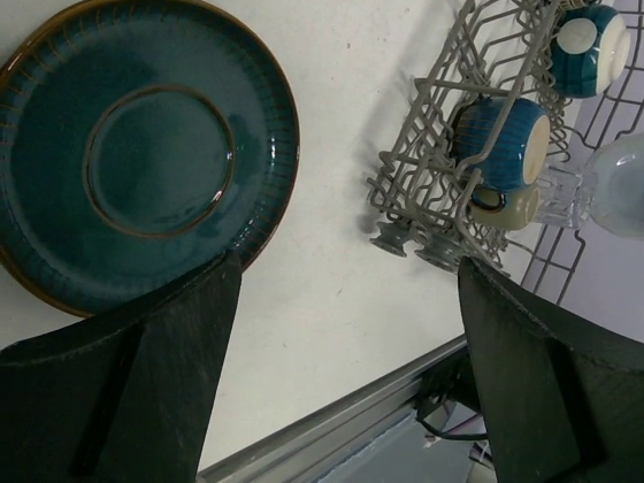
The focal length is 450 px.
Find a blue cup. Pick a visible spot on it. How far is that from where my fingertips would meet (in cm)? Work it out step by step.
Where the fingertips would meet: at (348, 263), depth ~ 14.9 cm
Blue cup: at (591, 45), depth ~ 50.3 cm
Forward = object depth - fingertip depth = 50.3 - 14.9 = 35.4 cm
Right of the fingertips ~ 26.0 cm
Down from the fingertips ~ -20.3 cm
Distance = sqrt(forward**2 + right**2 + down**2) = sqrt(35.4**2 + 26.0**2 + (-20.3)**2) = 48.4 cm
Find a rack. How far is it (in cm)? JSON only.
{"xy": [495, 54], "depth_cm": 43.0}
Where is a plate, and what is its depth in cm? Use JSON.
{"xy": [150, 127], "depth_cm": 18.8}
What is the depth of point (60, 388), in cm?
6.3
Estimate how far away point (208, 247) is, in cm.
22.8
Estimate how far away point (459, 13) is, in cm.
36.0
